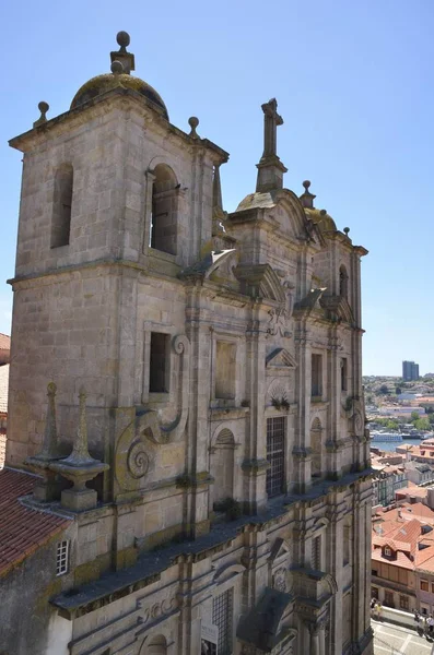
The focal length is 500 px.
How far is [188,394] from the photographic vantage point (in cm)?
1446

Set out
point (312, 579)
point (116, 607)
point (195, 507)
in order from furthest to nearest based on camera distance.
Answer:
1. point (312, 579)
2. point (195, 507)
3. point (116, 607)

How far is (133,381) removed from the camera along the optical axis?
1241 cm

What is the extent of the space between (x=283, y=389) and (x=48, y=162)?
12.1m

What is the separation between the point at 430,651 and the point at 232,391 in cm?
2484

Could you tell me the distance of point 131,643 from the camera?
38.2ft

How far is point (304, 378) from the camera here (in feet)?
69.7

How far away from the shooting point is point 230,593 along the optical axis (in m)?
16.4

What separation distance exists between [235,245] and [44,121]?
24.9 ft

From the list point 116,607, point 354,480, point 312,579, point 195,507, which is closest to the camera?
point 116,607

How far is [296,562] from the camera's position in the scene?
20.3 metres

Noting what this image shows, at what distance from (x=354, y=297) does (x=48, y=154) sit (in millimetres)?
19667

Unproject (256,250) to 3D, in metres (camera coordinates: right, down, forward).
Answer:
(1.50, -2.94, 18.91)

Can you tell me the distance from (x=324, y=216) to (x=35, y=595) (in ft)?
72.9

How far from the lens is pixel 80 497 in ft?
35.3

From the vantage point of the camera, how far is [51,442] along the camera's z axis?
11.9 meters

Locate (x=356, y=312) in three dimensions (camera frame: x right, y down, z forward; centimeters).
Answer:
(818, -86, 2902)

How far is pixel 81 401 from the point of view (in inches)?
442

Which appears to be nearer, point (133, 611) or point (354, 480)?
point (133, 611)

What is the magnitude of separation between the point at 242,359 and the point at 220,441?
2934 millimetres

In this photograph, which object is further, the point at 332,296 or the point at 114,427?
the point at 332,296

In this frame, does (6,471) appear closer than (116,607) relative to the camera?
No

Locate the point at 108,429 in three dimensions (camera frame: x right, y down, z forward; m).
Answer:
(-2.57, 2.42, 11.77)
